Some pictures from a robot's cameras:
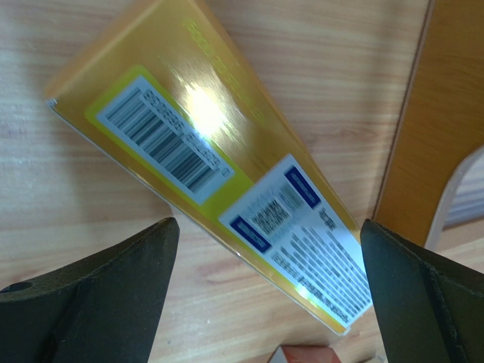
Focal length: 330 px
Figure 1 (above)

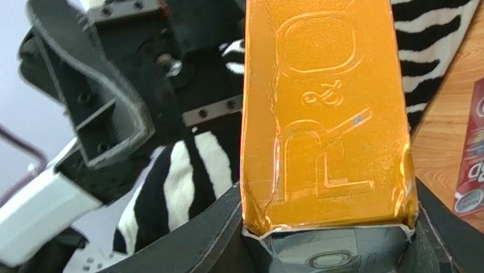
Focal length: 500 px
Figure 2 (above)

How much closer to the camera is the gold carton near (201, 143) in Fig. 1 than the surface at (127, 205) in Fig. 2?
68.2 cm
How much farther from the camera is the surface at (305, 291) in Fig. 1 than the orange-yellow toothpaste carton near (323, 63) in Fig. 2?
3.2 cm
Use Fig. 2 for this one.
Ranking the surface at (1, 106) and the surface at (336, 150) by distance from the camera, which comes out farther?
The surface at (1, 106)
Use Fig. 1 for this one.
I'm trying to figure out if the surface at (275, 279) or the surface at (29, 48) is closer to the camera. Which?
The surface at (29, 48)
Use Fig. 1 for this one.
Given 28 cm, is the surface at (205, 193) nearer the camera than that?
Yes
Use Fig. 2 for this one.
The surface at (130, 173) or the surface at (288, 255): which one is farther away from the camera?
The surface at (130, 173)
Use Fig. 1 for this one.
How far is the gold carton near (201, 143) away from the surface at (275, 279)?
7.4 cm
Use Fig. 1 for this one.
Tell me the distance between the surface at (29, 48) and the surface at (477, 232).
32.3 cm
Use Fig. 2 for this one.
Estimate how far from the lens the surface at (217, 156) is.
72.2 cm
